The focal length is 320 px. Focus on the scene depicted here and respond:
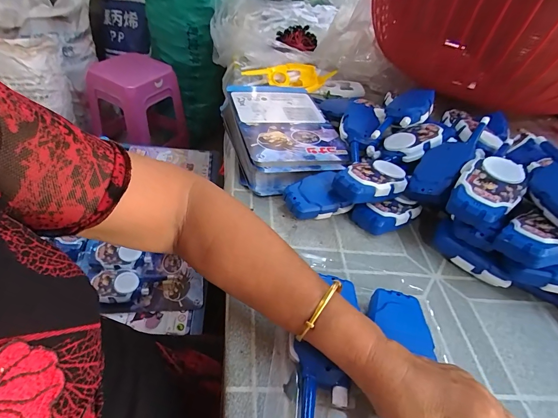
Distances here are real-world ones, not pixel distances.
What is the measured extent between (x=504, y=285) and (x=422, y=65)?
2.019ft

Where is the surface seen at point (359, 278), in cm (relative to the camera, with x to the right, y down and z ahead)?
(9.7, 8.6, 40.7)

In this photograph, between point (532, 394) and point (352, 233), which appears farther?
point (352, 233)

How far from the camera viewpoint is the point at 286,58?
778 millimetres

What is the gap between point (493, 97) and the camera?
679 millimetres

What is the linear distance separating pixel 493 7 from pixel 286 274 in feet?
2.041

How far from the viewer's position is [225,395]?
0.946 ft

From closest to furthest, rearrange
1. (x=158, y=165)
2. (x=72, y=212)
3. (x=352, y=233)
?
(x=72, y=212)
(x=158, y=165)
(x=352, y=233)

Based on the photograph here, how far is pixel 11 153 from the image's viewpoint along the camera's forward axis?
0.592 feet

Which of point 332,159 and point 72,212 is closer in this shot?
point 72,212

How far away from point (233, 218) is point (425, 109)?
421 mm

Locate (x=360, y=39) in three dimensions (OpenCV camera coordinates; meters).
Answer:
(0.202, -0.430, 0.838)

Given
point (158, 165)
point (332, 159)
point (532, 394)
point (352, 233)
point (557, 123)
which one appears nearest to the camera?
point (158, 165)

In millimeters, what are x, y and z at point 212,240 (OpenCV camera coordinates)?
(-60, 29, 284)

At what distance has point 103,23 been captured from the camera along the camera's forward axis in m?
1.679

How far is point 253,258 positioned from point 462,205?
25.9cm

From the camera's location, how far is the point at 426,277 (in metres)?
0.427

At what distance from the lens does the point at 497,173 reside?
406 millimetres

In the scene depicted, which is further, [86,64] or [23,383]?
[86,64]

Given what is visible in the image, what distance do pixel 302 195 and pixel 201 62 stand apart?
49.03 inches

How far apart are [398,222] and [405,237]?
0.031m

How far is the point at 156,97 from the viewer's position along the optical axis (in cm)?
133.0

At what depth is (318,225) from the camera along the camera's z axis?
0.460 meters
